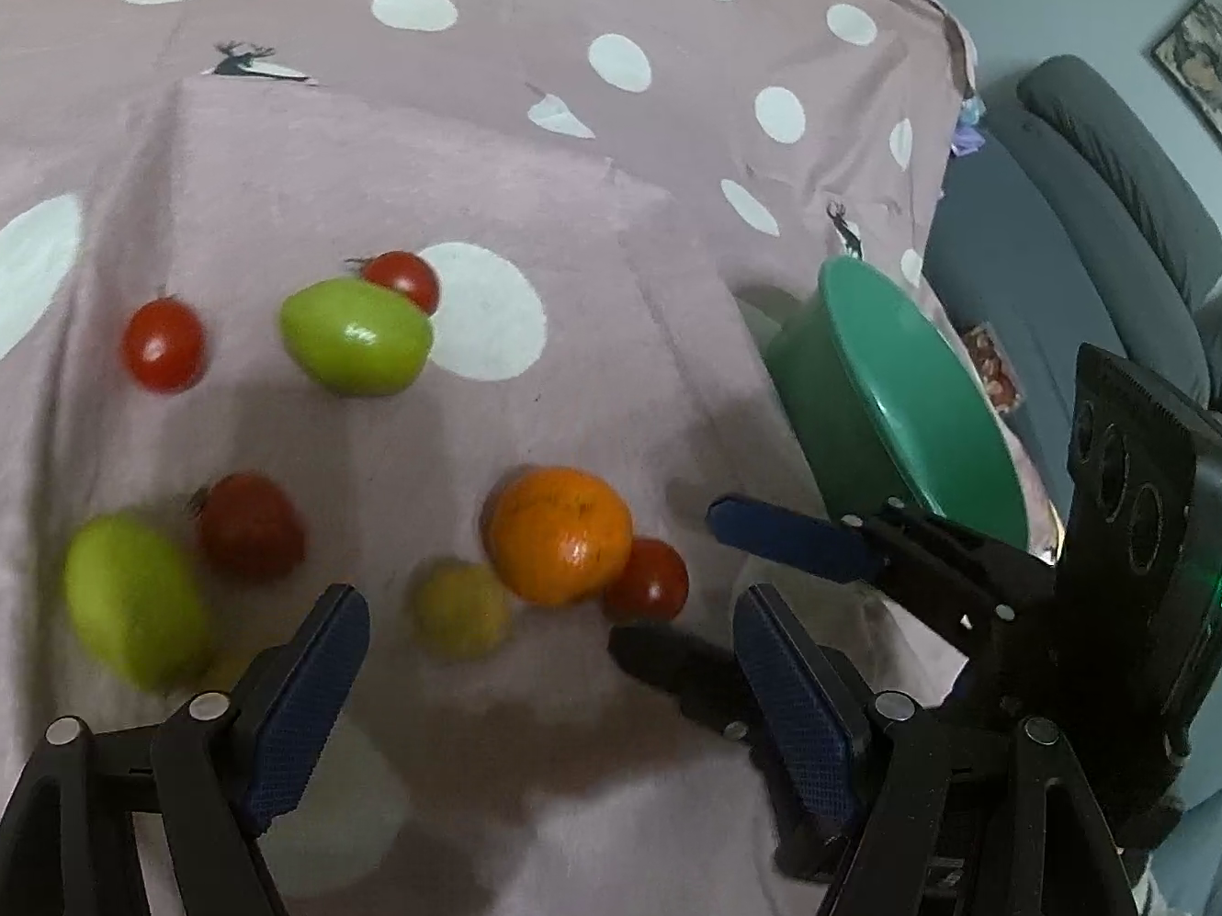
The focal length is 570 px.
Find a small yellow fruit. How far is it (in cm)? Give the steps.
Position in the image: (460, 605)
Edge pixels: (411, 609), (513, 609)
Span in pixels = 513 - 411 = 102 px
True span ~ 2.8 cm
Depth = focal length * true span / span in pixels = 570 * 2.8 / 102 = 15.6 cm
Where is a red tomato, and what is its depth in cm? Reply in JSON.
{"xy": [647, 578], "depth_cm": 17.5}
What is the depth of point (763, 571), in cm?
20.7
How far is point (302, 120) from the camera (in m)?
0.201
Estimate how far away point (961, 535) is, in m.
0.155
